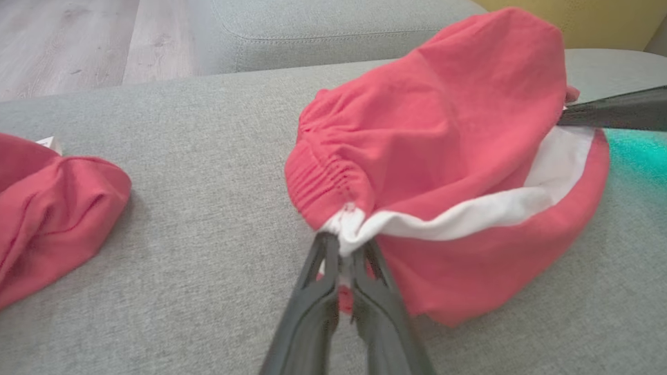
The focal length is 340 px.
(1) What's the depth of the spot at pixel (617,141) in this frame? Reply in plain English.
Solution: The spot at pixel (617,141) sits 25 centimeters from the camera.
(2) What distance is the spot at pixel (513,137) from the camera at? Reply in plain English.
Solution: The spot at pixel (513,137) sits 17 centimeters from the camera.
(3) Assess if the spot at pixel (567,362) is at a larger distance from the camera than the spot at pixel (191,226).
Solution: no
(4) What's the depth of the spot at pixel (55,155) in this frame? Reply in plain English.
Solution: The z-distance from the camera to the spot at pixel (55,155) is 17 centimeters.
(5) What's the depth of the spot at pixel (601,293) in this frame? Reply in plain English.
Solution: The depth of the spot at pixel (601,293) is 16 centimeters.
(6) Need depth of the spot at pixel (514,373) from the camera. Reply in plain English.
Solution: From the look of it, the spot at pixel (514,373) is 13 centimeters from the camera.
